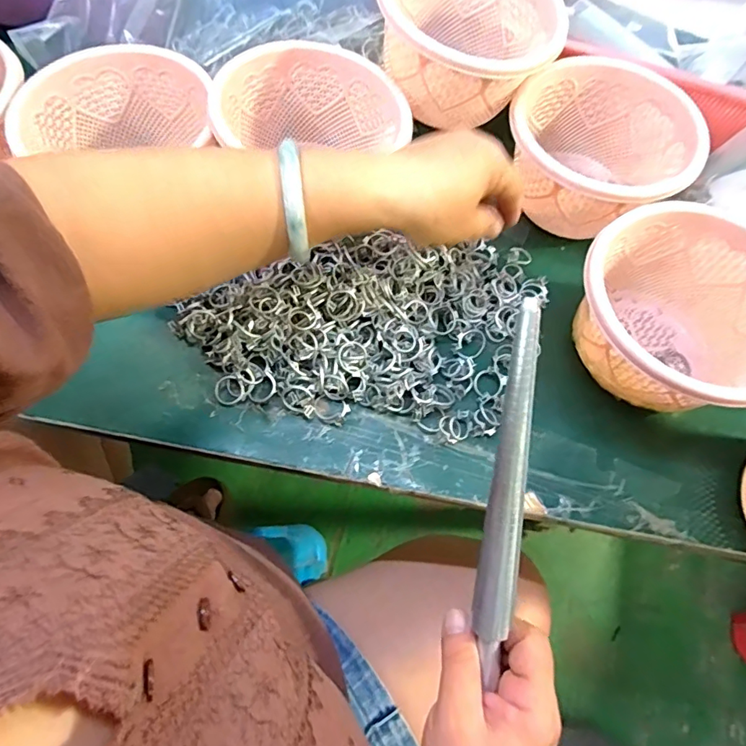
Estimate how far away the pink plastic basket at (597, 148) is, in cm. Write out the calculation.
Opposite edges: (514, 147), (710, 147)
Real size ≈ 16.6 cm
Apparent size = 710 - 514 = 196 px
Focal length ≈ 490 px
Depth = focal length × real size / apparent size = 490 × 16.6 / 196 = 41.5 cm
